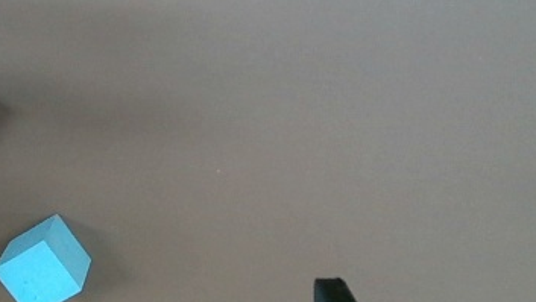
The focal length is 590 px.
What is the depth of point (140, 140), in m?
0.568
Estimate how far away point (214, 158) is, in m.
0.568
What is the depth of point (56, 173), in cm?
57.9
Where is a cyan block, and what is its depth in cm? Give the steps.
Position in the image: (44, 264)
Edges: (10, 292), (77, 242)
Size in the image = √((77 − 10)² + (292 − 242)²) = 84 px
True size ≈ 7.6 cm
Depth = focal length × true size / size in the image = 590 × 7.6 / 84 = 53.4 cm
